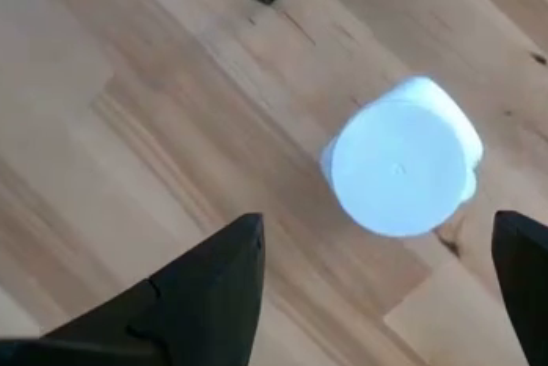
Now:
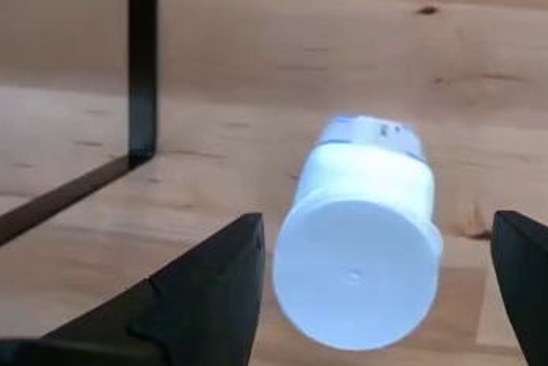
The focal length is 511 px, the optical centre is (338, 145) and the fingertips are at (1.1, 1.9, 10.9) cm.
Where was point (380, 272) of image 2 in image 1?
[416, 178]
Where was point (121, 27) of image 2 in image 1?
out of view
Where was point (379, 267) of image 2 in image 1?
[418, 174]
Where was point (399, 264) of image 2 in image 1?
[436, 178]
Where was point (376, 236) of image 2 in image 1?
[433, 152]
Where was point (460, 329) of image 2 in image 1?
[378, 300]
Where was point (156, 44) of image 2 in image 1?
out of view
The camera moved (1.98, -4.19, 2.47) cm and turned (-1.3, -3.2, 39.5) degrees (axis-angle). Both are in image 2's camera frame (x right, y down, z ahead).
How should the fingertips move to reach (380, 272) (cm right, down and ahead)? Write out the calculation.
In image 1: (416, 178)
Lens distortion: small
With the camera's turn undone = (416, 178) rotated by (1.3, 3.2, -39.5) degrees = (443, 100)
Parallax in y = 100 - 272 = -172 px
Pixels from centre = 100 - 145 = -45 px
Depth = (focal length * move down - pixels from centre * move ahead) / parallax = (511 * (-4.19) - (-45) * 2.47) / (-172) = (-2141.09 - (-111.15)) / (-172) = -2029.94 / (-172) = 11.8 cm
Right of the camera = (x - centre x) * depth / focal length = (380 - 338) * 11.8 / 511 = 1.0 cm
Down from the camera = (y - centre y) * depth / focal length = (272 - 145) * 11.8 / 511 = 2.9 cm
Offset = (right, down, depth) - fingertips = (1.0, 2.9, 11.8) - (1.1, 1.9, 10.9) = (-0.1, 1.0, 0.9) cm
If I closed now, would that point be between the fingertips? maybe
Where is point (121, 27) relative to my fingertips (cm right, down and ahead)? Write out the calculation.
In image 1: out of view, so can't triangulate
Depth ~ 19.8 cm
Right of the camera = (x - centre x) * depth / focal length = (121 - 338) * 19.8 / 511 = -8.4 cm
Down from the camera = (y - centre y) * depth / focal length = (27 - 145) * 19.8 / 511 = -4.6 cm
Offset = (right, down, depth) - fingertips = (-8.4, -4.6, 19.8) - (1.1, 1.9, 10.9) = (-9.5, -6.5, 8.9) cm
If I closed now, would that point be between the fingertips? no
